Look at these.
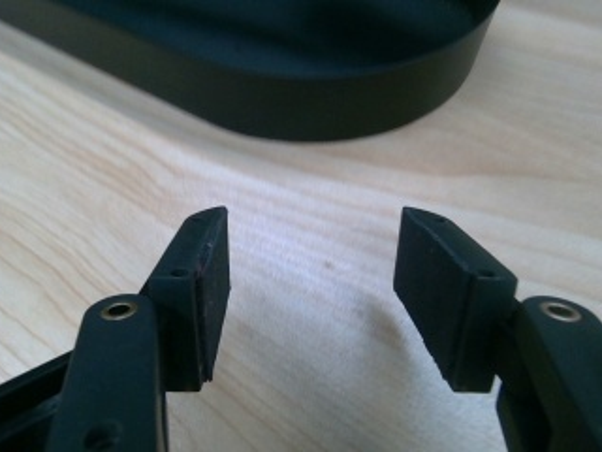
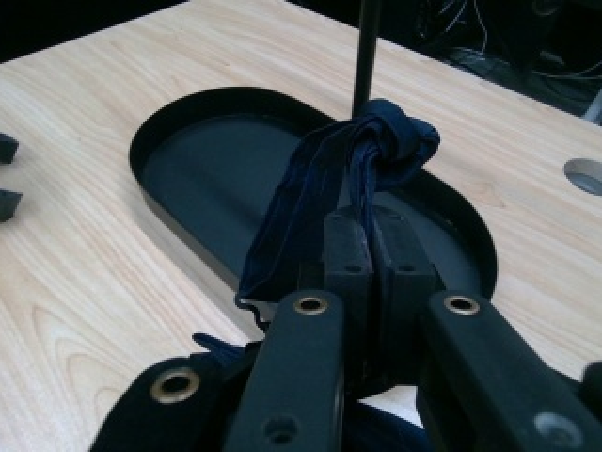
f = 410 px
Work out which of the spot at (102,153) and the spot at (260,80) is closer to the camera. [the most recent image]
Closer: the spot at (102,153)
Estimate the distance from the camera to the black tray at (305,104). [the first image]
0.135 metres, roughly.
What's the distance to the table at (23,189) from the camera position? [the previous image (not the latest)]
That's 0.140 metres.
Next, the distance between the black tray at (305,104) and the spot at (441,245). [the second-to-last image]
About 0.073 metres.
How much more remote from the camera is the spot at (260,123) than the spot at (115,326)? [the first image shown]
About 0.082 metres further away.
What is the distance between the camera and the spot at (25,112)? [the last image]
Somewhere near 0.404 metres.
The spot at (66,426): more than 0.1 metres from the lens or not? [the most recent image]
Yes.
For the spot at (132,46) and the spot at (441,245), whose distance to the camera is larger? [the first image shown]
The spot at (132,46), I'd say.
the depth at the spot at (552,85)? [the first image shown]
That's 0.171 metres.
